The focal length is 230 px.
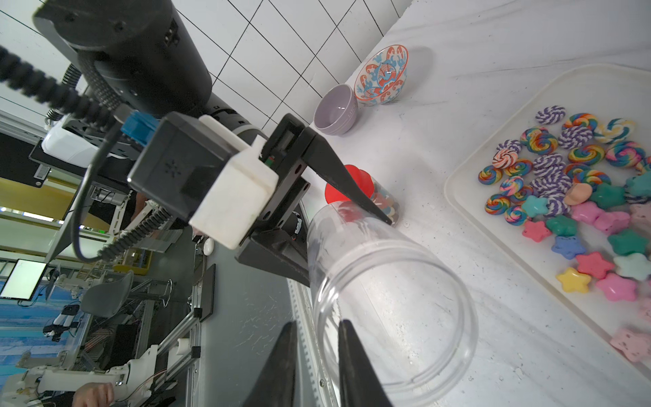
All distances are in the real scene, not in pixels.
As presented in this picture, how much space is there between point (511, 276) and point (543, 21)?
1.172 feet

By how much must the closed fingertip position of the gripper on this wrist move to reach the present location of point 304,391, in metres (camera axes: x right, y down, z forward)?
(-0.022, 0.259, 0.307)

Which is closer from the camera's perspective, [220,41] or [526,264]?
[526,264]

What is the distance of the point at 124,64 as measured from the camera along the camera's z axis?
12.1cm

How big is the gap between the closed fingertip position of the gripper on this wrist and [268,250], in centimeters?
8.1

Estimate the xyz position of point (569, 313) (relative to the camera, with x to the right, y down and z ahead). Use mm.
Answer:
(255, 103, 229)

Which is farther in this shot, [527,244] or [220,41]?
[220,41]

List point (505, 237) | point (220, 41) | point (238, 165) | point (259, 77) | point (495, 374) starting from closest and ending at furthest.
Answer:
point (238, 165) < point (495, 374) < point (505, 237) < point (220, 41) < point (259, 77)

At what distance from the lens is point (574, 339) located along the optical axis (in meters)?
0.223

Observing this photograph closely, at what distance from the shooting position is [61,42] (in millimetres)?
124

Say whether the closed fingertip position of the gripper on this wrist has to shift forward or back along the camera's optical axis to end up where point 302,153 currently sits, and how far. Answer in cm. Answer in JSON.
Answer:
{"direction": "forward", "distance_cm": 5.8}

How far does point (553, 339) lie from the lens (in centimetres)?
23.2

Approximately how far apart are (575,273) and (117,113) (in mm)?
379

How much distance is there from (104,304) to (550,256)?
2927mm

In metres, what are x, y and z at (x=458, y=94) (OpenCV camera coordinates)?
(0.247, -0.176, 0.394)

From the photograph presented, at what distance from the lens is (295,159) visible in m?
0.154

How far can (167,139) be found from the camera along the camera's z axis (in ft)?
0.262

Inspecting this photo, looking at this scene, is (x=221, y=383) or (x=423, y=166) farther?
(x=221, y=383)

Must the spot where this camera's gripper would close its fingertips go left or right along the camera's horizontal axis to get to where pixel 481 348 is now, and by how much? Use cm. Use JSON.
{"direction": "right", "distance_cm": 19.4}

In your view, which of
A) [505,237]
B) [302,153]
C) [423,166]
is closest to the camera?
[302,153]

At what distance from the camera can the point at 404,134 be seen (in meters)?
0.444

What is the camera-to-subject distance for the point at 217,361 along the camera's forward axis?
1.971 feet

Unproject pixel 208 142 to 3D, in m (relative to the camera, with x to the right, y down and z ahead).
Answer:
(-0.039, -0.020, 0.083)

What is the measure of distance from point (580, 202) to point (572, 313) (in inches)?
4.23

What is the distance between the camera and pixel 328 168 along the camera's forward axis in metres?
0.158

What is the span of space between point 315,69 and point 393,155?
36.1cm

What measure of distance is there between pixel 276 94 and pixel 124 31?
57.3 centimetres
